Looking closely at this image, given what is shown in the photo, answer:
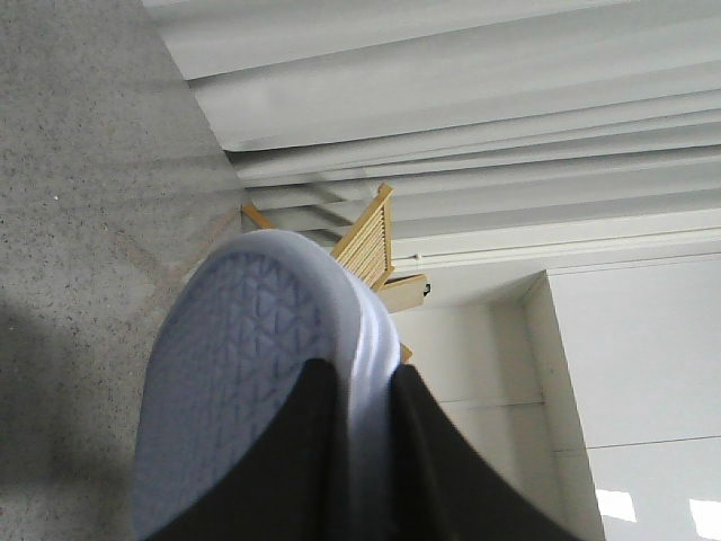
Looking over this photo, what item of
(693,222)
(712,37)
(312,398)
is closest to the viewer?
(312,398)

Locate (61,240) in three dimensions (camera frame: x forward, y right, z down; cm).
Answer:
(42.6, -22.8, -0.6)

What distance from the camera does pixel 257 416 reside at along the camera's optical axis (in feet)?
0.443

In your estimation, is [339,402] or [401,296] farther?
[401,296]

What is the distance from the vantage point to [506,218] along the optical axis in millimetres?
1285

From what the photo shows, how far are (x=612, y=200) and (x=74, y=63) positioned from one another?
3.627 feet

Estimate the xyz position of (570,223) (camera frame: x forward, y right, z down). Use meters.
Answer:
(1.333, 0.501, -0.058)

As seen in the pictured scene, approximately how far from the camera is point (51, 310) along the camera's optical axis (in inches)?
15.93

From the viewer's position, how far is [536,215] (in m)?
1.282

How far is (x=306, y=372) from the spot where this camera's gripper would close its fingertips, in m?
0.017

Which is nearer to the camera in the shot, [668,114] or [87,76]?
[87,76]

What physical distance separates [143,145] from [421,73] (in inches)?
15.86

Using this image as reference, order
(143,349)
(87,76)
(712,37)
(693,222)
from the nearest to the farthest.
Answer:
(87,76)
(143,349)
(712,37)
(693,222)

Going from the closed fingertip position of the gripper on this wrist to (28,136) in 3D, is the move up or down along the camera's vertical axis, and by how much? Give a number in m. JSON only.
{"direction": "up", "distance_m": 0.111}

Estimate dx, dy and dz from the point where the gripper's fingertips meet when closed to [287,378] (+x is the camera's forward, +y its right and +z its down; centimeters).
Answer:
(1.2, -1.7, -0.3)

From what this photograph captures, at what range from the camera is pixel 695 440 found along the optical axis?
1464 millimetres

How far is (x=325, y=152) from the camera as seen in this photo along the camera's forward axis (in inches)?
39.22

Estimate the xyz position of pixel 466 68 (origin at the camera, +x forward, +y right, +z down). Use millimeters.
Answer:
(795, 151, -256)

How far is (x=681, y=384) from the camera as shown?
4.944 feet

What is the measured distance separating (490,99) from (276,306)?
796mm

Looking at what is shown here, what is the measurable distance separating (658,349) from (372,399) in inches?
65.87

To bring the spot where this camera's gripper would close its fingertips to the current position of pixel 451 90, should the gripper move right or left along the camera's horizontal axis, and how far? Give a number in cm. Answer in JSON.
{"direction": "right", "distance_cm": 13.5}

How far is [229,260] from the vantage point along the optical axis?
0.156 m

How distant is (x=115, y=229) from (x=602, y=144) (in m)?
0.866

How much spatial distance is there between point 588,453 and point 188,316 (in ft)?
5.121

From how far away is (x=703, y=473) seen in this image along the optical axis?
56.75 inches

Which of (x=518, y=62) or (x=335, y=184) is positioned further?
(x=335, y=184)
